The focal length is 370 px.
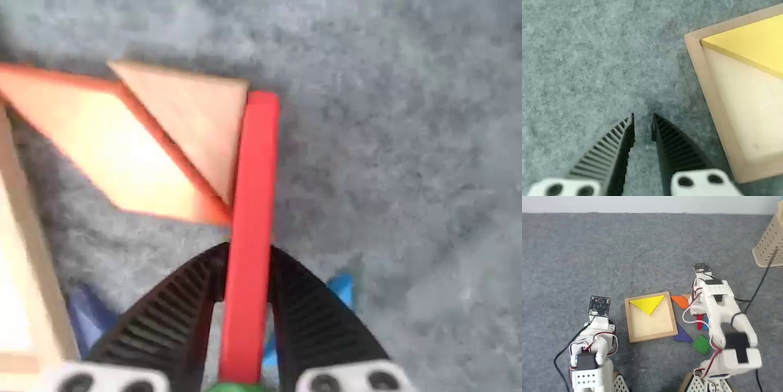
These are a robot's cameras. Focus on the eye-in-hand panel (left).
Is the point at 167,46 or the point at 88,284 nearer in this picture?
the point at 167,46

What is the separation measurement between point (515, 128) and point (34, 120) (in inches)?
5.17

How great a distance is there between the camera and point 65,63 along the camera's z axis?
0.333 feet

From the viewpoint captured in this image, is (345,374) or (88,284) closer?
(345,374)

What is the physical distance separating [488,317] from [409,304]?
0.029m

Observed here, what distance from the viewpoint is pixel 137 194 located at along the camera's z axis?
10.9 cm

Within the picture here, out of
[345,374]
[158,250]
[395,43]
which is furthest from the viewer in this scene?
[158,250]

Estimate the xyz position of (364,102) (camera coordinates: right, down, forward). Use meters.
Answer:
(0.030, -0.025, 0.102)

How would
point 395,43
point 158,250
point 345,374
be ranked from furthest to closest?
point 158,250 → point 395,43 → point 345,374

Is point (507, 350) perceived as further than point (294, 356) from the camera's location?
Yes

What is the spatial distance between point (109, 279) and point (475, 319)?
5.20 inches

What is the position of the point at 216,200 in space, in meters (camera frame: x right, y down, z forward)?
(-0.012, 0.003, 0.109)

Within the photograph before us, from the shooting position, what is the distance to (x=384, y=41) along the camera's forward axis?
0.095 meters

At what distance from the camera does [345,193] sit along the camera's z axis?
115mm

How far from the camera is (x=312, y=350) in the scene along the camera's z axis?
8.2 cm

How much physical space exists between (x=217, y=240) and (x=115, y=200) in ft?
0.114

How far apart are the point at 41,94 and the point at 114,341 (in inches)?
2.54

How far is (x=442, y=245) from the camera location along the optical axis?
0.397 ft

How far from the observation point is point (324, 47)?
0.317ft

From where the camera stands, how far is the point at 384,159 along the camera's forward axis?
109 millimetres

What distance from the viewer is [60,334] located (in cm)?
12.7

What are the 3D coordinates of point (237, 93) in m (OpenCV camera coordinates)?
(-0.005, -0.025, 0.093)

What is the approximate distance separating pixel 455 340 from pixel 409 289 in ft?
0.102
